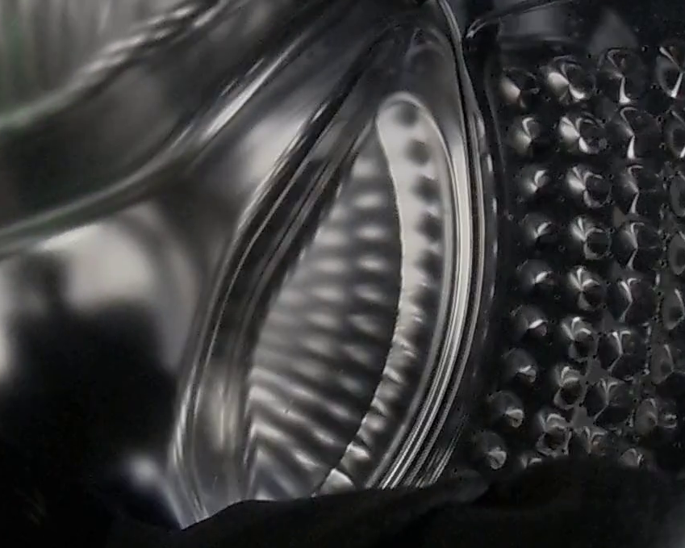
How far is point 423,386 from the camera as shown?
11.69 inches

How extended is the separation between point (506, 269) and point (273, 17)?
0.672 feet

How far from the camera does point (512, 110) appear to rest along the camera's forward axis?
0.834 feet

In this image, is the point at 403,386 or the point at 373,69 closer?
the point at 373,69

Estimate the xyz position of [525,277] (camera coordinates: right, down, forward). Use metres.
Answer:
(0.117, 0.000, 0.277)

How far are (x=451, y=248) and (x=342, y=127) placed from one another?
0.449 ft

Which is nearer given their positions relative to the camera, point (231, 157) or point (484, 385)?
point (231, 157)

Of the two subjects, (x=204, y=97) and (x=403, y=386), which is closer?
(x=204, y=97)

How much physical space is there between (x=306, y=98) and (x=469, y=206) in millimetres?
155

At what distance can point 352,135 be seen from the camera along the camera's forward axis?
0.665ft

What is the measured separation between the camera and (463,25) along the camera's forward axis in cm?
24.3

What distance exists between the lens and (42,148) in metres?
0.10

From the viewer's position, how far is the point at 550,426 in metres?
0.25

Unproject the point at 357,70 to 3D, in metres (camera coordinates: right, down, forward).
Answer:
(0.011, -0.095, 0.197)

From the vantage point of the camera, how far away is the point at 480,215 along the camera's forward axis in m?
0.29

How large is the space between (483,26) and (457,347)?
20.1 centimetres

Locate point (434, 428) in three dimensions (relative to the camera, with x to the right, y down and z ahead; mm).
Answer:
(69, 105, 297)

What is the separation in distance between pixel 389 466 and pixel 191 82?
262 mm

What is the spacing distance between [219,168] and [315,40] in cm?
8.1

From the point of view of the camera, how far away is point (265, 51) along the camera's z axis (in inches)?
6.24

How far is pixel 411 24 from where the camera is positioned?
224 mm

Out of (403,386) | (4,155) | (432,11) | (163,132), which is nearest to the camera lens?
(4,155)

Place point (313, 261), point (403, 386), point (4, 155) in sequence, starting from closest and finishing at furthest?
point (4, 155), point (313, 261), point (403, 386)
